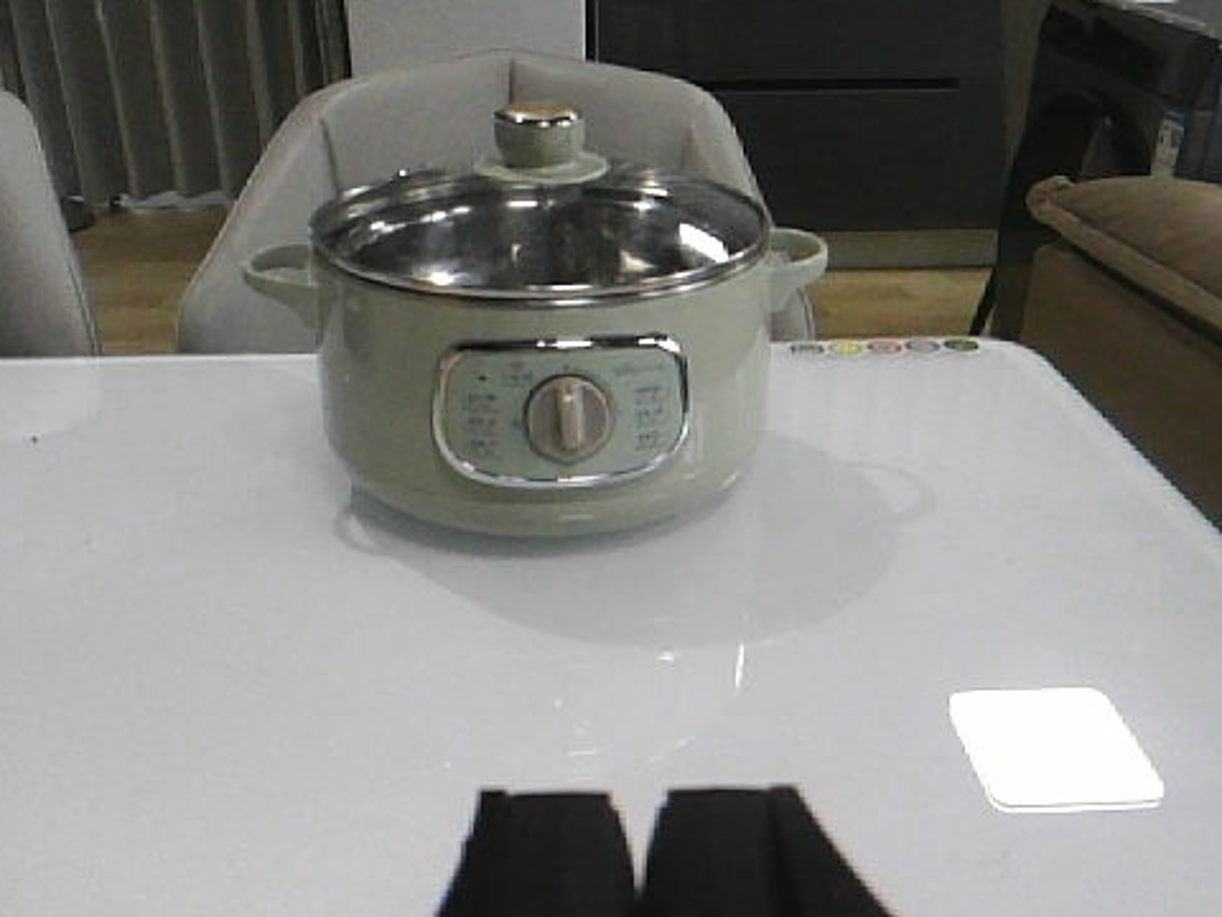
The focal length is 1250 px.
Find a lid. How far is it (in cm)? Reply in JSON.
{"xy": [551, 222], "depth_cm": 62.5}
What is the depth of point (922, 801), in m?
0.480
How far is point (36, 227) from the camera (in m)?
0.912
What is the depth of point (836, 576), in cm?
62.8
